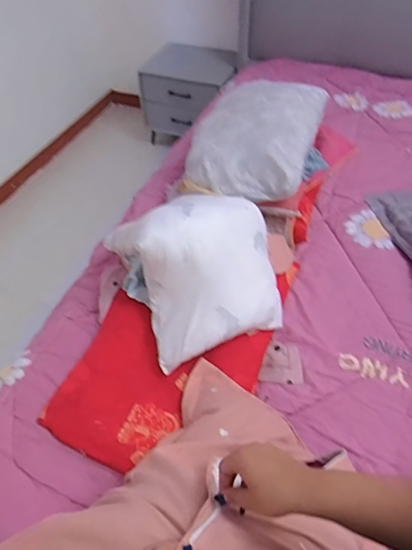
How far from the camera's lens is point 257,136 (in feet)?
3.821

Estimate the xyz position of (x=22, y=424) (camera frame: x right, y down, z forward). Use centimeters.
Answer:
(-38.7, 31.4, 92.1)

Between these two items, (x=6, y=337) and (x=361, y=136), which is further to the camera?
(x=6, y=337)

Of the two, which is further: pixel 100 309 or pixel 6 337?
pixel 6 337

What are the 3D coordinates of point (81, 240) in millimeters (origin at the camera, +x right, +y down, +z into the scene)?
(-630, -175, 2187)

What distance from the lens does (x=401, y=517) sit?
1.277ft

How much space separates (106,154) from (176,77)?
0.546 meters

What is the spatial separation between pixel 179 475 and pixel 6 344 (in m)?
1.608

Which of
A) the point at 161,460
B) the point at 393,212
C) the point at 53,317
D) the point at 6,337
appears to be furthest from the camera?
the point at 6,337

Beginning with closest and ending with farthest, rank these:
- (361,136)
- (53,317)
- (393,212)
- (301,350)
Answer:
(301,350)
(53,317)
(393,212)
(361,136)

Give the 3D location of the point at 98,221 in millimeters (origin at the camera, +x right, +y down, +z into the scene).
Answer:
(-554, -274, 2224)

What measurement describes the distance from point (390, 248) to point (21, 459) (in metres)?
1.044

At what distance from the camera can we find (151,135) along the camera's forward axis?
239.6 centimetres

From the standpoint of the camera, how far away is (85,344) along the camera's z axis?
104.5cm

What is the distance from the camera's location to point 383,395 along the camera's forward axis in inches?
37.18

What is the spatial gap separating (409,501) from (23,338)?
1898mm

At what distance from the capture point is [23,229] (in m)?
2.067

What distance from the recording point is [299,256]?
1.188 meters

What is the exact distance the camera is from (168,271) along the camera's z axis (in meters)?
0.934

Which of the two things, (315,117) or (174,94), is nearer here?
(315,117)

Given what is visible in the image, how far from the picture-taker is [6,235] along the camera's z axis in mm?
2033

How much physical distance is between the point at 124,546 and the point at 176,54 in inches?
81.19

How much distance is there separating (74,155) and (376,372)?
72.32 inches
